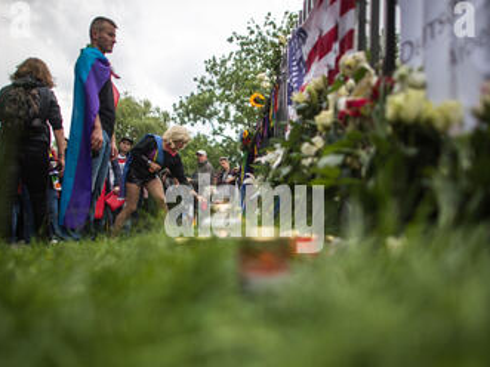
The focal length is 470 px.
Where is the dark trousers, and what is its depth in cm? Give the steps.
Pixel: (33, 182)
Endpoints: (28, 144), (37, 237)
Apparent span = sqrt((37 - 28)**2 + (237 - 144)**2) = 93 px
True span ~ 82.8 cm
Distance from the camera = focal length * true span / apparent span = 470 * 82.8 / 93 = 418.5 cm
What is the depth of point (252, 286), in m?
1.71
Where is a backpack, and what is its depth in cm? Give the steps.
Pixel: (22, 108)
Endpoints: (21, 85), (24, 130)
Apparent span = sqrt((24 - 21)**2 + (130 - 85)**2) = 45 px
True span ~ 39.2 cm
Distance from the camera = focal length * true span / apparent span = 470 * 39.2 / 45 = 409.4 cm
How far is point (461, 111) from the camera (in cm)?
217.2
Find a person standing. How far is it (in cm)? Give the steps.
Pixel: (91, 128)
Endpoints: (77, 230), (104, 18)
Apparent span = sqrt((104 - 77)**2 + (230 - 18)**2) = 214 px
True span ~ 205.8 cm
Distance from the camera = focal length * true span / apparent span = 470 * 205.8 / 214 = 452.0 cm
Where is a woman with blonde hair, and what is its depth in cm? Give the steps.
Pixel: (25, 138)
Endpoints: (11, 236), (28, 58)
Apparent span = sqrt((28 - 11)**2 + (236 - 58)**2) = 179 px
True span ~ 155.8 cm
Distance from the camera = focal length * true span / apparent span = 470 * 155.8 / 179 = 409.1 cm
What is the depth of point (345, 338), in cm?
138.8
